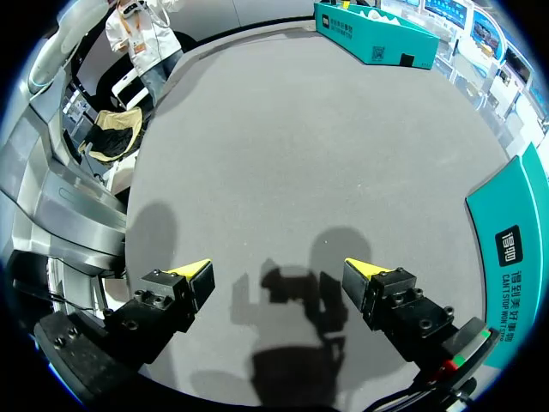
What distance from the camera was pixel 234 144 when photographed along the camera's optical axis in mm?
290

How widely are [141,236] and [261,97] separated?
1.164ft

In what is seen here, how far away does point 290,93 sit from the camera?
322 millimetres

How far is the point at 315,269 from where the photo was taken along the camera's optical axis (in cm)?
19.8

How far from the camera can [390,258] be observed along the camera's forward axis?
0.184 metres

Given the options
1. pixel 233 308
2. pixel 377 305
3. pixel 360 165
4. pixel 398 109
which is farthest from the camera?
pixel 398 109

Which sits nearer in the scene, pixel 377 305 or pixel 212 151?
pixel 377 305

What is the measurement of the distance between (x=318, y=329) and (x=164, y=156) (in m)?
0.397

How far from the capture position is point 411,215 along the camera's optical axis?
7.81 inches

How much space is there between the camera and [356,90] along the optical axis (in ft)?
0.997

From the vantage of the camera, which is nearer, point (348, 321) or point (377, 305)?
point (377, 305)

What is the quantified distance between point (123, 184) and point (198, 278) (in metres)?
0.874

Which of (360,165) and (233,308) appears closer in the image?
(233,308)

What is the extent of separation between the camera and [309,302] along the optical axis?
7.21 inches

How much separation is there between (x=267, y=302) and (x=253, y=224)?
101mm

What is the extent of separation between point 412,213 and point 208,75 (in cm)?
59.3

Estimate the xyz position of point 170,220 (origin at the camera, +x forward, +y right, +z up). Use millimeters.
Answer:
(255, -174, -36)

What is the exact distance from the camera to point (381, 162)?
23.5 centimetres

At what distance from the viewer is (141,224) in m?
0.262

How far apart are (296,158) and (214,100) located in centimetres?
25.7

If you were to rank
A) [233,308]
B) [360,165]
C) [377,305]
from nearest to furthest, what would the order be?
[377,305], [233,308], [360,165]

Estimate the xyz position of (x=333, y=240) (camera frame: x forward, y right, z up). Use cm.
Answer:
(20.7, 6.6, -5.2)

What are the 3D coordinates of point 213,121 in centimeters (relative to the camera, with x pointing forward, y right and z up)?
(32.6, -13.1, 15.3)
